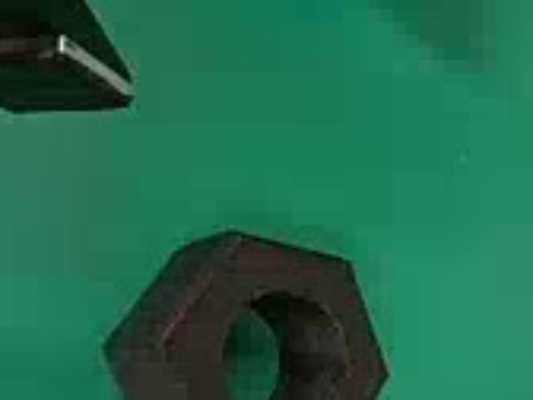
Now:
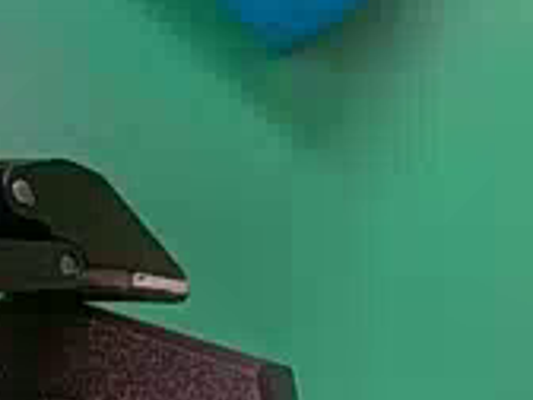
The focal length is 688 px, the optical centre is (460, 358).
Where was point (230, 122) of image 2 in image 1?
[391, 52]
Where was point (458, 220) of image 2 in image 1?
out of view
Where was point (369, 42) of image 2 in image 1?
out of view
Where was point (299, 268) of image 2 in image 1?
[464, 184]
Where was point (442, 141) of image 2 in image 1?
out of view
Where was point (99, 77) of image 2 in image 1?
[286, 36]
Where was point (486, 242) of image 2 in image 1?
out of view
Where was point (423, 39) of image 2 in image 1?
out of view
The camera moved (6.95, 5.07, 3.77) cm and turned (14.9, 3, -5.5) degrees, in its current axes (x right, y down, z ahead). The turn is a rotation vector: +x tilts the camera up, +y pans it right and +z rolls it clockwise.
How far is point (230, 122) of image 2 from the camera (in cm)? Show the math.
Match in image 1: (391, 52)
Lens distortion: small
Without the rotation = (391, 52) rotated by (-14.9, -3, 5.5) degrees = (380, 240)
Shift in x = 380 - 230 = 150 px
Pixels from centre = 380 - 460 = -80 px
Depth = (focal length * move right - pixels from centre * move ahead) / shift = (688 * 6.95 - (-80) * 3.77) / 150 = (4781.6 - (-301.6)) / 150 = 5083.2 / 150 = 33.9 cm
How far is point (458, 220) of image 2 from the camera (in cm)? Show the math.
Match in image 1: out of view, so can't triangulate
Depth: about 45.3 cm
